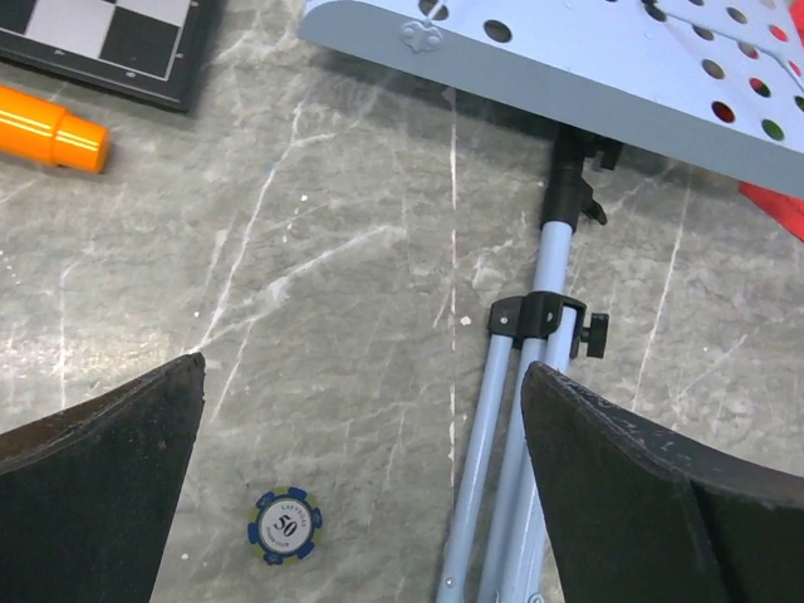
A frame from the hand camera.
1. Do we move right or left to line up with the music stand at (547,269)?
right
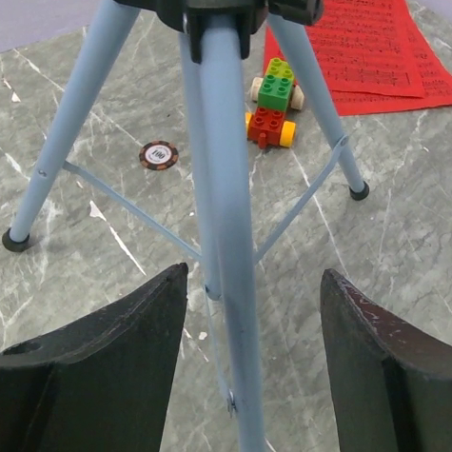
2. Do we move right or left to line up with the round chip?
left
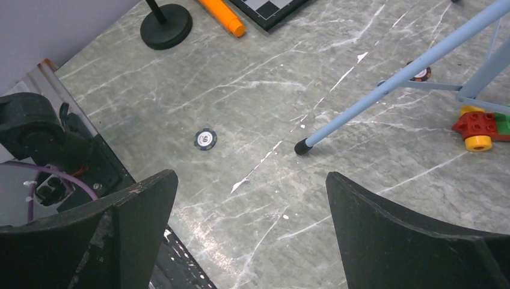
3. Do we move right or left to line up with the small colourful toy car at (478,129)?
right
